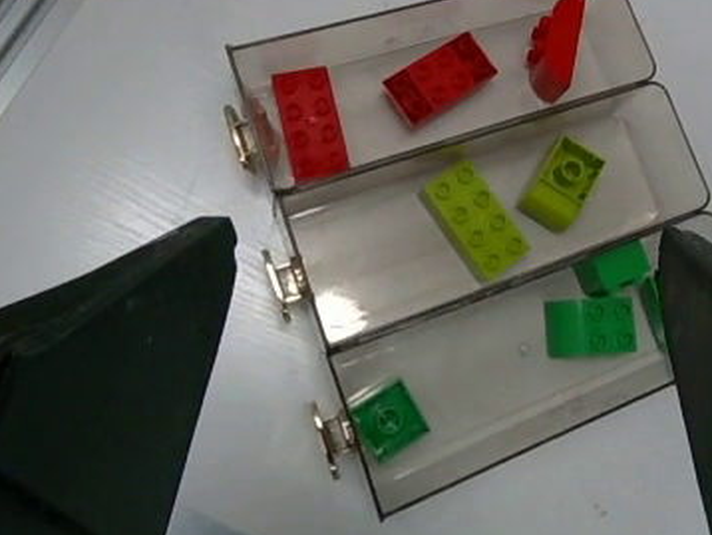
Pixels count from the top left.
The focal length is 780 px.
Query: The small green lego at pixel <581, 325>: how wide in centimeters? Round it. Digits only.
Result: 3
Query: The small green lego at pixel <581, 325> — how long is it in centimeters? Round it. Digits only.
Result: 5
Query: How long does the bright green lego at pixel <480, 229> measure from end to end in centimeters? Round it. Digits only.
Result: 6
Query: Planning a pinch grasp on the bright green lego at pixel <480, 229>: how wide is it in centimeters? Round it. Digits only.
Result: 3
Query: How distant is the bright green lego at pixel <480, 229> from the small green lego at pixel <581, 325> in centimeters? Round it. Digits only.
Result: 8
